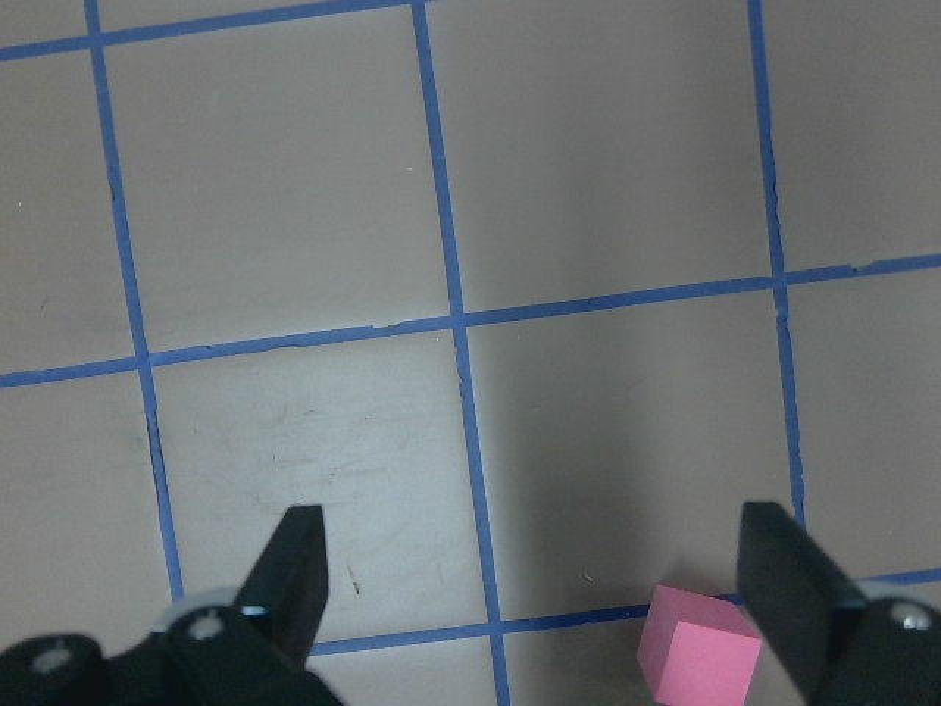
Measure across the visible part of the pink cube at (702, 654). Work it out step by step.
Real size: about 8.0 cm
Opposite edges: (641, 639), (754, 667)
Size in pixels = sqrt((754 - 641)^2 + (667 - 639)^2) = 116 px
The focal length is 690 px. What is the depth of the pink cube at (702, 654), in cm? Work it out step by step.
Distance = focal length * real size / size in pixels = 690 * 8.0 / 116 = 47.6 cm
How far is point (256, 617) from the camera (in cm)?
10.8
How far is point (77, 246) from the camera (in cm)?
50.8
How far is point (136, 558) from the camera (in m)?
0.524
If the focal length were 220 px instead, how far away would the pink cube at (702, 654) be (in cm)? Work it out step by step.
Distance = focal length * real size / size in pixels = 220 * 8.0 / 116 = 15.2 cm
